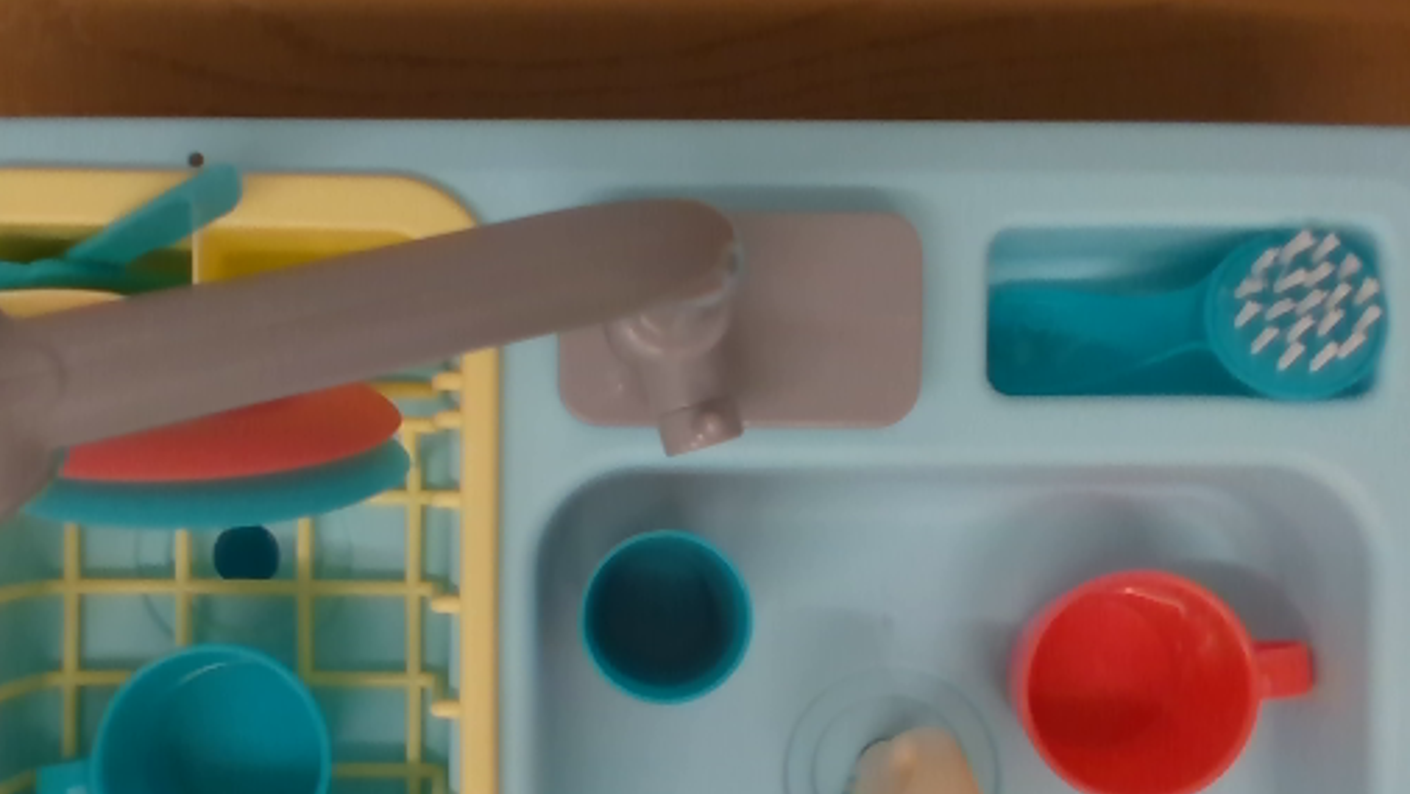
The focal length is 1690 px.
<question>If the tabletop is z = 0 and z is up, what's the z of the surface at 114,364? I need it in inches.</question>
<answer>Roughly 11.3 in</answer>
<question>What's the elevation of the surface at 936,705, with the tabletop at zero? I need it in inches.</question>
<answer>Roughly 1.5 in</answer>
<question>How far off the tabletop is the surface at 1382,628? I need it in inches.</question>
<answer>Roughly 3.7 in</answer>
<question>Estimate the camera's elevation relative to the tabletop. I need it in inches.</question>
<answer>Roughly 20.0 in</answer>
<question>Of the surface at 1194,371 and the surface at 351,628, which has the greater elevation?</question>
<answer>The surface at 1194,371</answer>
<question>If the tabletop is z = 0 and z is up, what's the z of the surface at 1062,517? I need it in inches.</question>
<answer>Roughly 1.6 in</answer>
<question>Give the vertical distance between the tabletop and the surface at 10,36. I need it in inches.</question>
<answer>Roughly 0.0 in</answer>
